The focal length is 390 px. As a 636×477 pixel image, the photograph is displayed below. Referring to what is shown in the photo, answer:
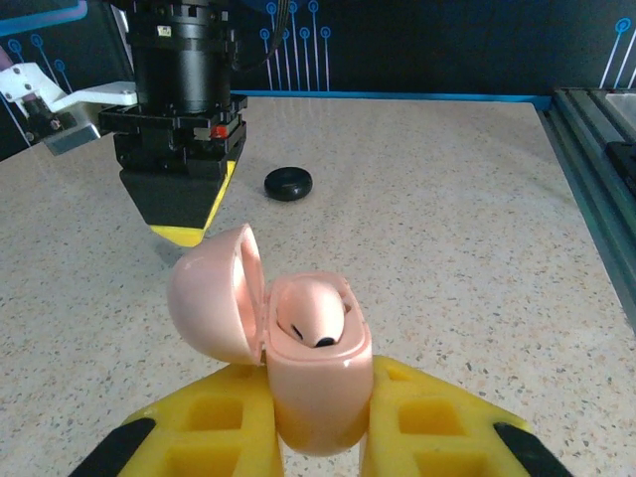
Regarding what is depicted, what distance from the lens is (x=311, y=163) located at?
0.454 metres

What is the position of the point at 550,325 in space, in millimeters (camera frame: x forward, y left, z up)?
(246, -149, -56)

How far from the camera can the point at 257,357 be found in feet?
0.230

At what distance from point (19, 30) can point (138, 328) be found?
53.8 cm

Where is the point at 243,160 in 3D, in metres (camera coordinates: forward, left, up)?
(0.474, 0.091, 0.095)

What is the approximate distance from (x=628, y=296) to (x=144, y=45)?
0.360 meters

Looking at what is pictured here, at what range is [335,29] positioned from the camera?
636mm

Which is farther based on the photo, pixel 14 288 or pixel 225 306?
pixel 14 288

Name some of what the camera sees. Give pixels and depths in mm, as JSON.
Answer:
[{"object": "case", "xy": [318, 393], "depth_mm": 65}, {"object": "lid", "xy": [211, 293], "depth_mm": 65}]

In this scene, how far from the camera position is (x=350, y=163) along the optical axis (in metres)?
0.446

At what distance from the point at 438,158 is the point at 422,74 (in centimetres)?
26.9

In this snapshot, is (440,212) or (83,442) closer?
(83,442)

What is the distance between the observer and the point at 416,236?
0.330 meters

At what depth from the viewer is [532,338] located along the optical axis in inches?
9.41

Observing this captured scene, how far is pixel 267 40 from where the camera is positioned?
0.676 metres

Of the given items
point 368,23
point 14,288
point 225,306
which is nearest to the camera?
point 225,306

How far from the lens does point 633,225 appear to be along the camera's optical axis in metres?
0.330

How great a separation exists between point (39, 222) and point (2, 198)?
9.6cm
